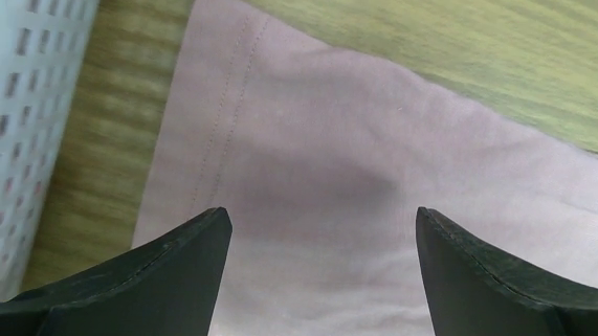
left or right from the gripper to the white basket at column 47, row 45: left
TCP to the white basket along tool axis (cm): 2.3
